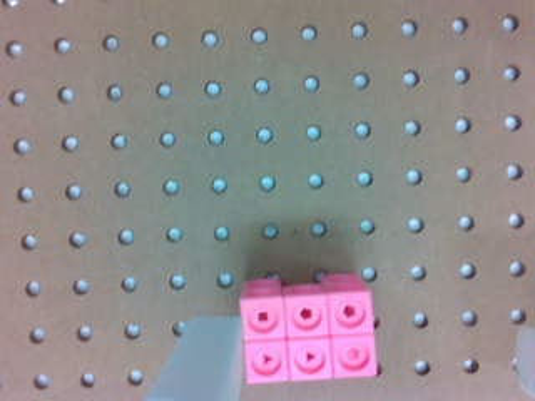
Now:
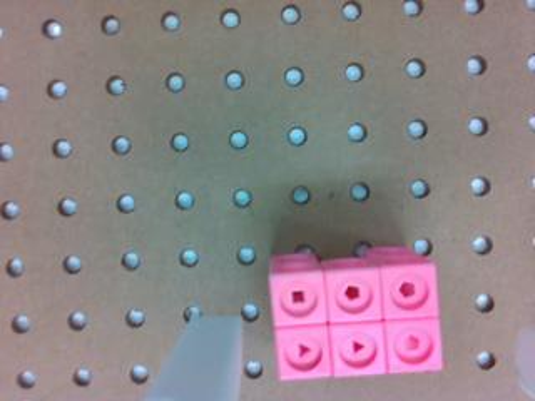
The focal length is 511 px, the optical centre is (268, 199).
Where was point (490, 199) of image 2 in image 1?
[424, 236]
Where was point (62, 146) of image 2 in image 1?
[73, 190]
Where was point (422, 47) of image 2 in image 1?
[368, 113]
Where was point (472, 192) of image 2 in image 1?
[409, 230]
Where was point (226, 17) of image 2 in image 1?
[209, 87]
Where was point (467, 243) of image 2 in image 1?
[405, 271]
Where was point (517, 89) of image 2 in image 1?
[445, 147]
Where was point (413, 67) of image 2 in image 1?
[361, 129]
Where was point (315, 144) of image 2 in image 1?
[281, 190]
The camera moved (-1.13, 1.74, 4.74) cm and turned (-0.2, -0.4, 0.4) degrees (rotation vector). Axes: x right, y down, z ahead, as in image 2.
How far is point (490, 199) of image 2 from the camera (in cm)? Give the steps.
Match in image 1: (424, 236)
Lens distortion: small
Without the rotation = (424, 236) rotated by (0.2, 0.4, -0.4) degrees = (428, 233)
Shift in x = 428 - 490 = -62 px
Pixels from centre = 428 - 268 = 160 px
Depth = (focal length * move right - pixels from centre * move ahead) / shift = (511 * (-1.13) - 160 * 4.74) / (-62) = (-577.43 - 758.4) / (-62) = -1335.83 / (-62) = 21.5 cm
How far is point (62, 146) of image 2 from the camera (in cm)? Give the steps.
Match in image 1: (73, 190)
Lens distortion: small
Without the rotation = (73, 190) rotated by (0.2, 0.4, -0.4) degrees = (77, 190)
Shift in y = 190 - 146 = 44 px
Pixels from centre = 190 - 199 = -9 px
Depth = (focal length * move down - pixels from centre * move ahead) / shift = (511 * 1.74 - (-9) * 4.74) / 44 = (889.14 - (-42.66)) / 44 = 931.8 / 44 = 21.2 cm
